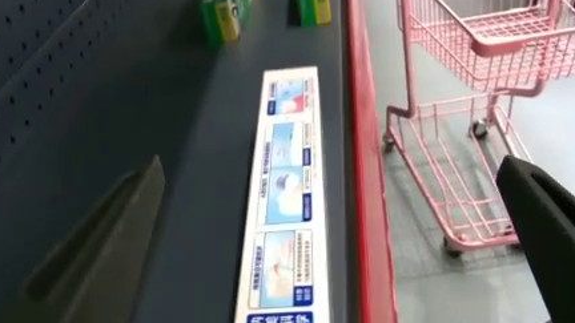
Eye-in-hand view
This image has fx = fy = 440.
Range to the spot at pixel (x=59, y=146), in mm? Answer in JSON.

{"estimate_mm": 435}

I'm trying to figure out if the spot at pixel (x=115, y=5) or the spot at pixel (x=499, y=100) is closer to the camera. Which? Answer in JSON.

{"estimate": "spot at pixel (x=115, y=5)"}

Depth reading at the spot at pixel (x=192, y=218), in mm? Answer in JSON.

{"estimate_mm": 323}

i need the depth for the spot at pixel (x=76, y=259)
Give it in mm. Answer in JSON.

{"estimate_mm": 87}

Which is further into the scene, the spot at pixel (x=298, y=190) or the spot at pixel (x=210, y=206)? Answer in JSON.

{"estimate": "spot at pixel (x=210, y=206)"}

